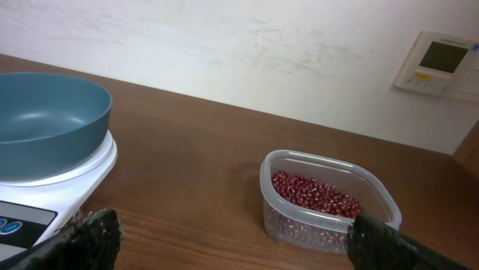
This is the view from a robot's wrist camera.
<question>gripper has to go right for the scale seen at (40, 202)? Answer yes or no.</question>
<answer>no</answer>
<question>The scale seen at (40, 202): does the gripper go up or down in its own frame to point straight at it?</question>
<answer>down</answer>
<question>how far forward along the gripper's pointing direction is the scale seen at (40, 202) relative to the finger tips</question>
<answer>12.4 centimeters</answer>
